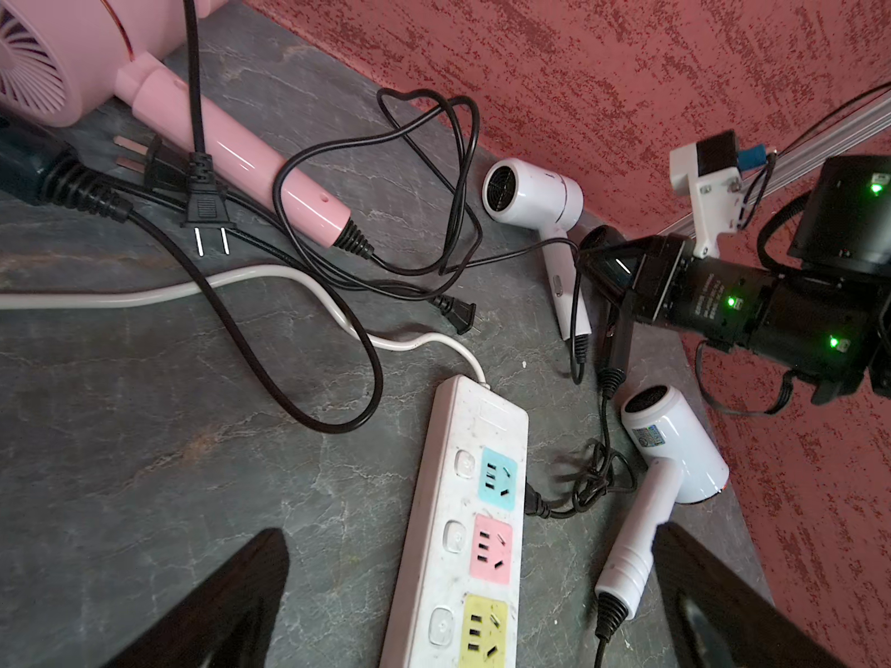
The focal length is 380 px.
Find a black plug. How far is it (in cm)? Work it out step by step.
Position in the image: (460, 312)
Edges: (445, 294), (472, 325)
Size in the image = √((472 − 445)² + (325 − 294)²) = 41 px
Real size ≈ 3.4 cm
Distance = focal length × real size / size in the image = 380 × 3.4 / 41 = 31.5 cm
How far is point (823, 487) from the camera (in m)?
0.570
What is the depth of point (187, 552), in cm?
17.5
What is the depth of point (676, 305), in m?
0.290
